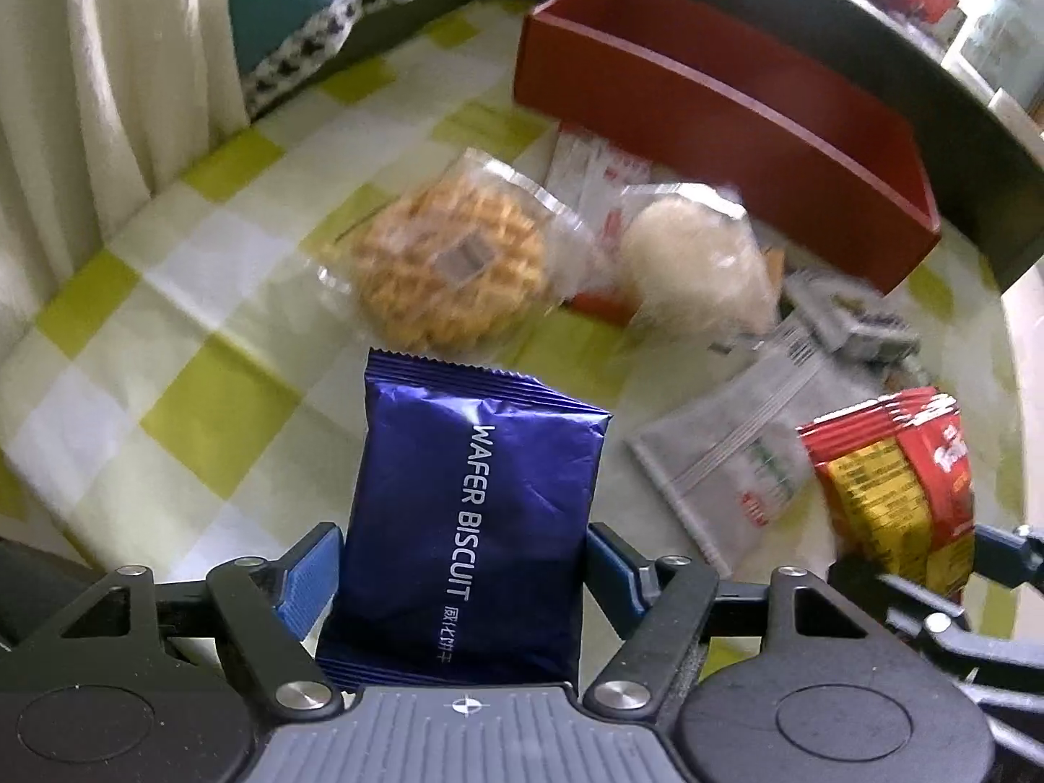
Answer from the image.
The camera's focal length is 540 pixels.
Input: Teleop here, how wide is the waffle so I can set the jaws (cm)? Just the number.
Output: 8.3
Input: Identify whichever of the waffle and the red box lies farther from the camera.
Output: red box
